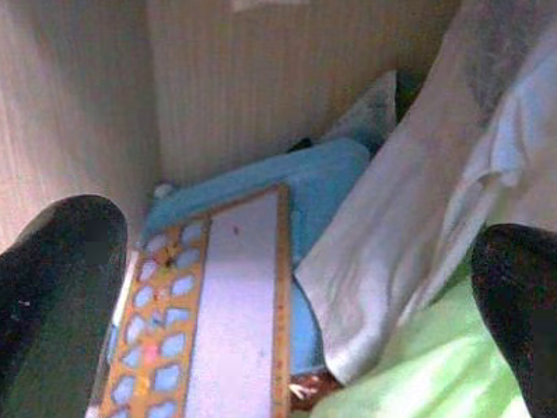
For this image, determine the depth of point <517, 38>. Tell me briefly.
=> About 35.3 cm from the camera.
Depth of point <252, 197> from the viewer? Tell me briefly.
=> I'd say 57.5 cm.
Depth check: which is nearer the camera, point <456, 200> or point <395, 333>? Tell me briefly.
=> Point <456, 200> is closer.
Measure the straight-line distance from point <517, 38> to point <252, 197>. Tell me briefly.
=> The distance is about 29.8 cm.
